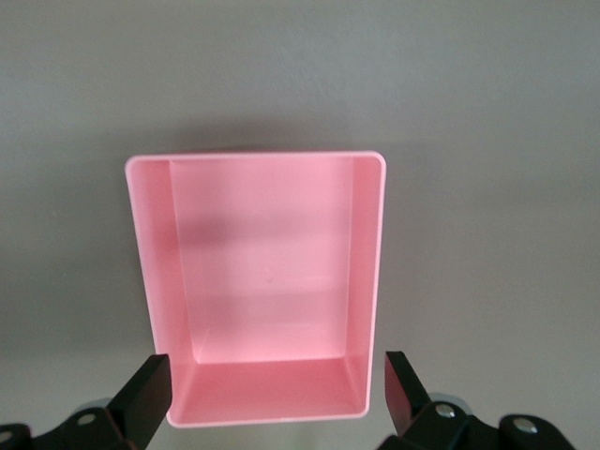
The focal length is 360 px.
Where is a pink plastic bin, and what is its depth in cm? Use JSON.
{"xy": [259, 243], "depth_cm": 46.5}
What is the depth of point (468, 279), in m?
0.500
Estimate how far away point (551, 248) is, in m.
0.491
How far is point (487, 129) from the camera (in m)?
0.433
